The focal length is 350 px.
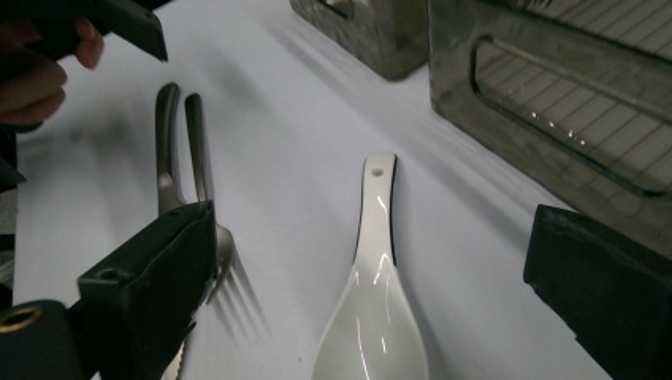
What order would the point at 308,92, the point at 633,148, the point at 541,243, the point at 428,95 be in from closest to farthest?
the point at 541,243 < the point at 633,148 < the point at 428,95 < the point at 308,92

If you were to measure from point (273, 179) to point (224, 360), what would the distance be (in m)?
0.096

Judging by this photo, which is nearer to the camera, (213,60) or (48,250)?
(48,250)

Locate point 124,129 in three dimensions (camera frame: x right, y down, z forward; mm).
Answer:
(-166, -49, 270)

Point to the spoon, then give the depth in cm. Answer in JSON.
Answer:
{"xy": [373, 309], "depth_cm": 14.3}

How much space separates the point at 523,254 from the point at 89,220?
0.252 metres

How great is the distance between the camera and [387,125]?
198 millimetres

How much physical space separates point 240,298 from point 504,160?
0.144 m

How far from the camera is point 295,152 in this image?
20.6cm

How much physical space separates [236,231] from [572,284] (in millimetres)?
153

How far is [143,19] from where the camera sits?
0.177 metres

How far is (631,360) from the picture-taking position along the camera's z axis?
62 mm

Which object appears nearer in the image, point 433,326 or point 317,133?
point 433,326

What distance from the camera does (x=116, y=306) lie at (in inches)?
2.22

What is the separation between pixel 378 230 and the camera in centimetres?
15.8

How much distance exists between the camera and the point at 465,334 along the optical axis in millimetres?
131

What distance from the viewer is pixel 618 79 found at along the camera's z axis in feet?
0.313

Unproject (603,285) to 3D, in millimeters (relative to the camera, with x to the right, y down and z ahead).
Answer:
(53, 19, 67)
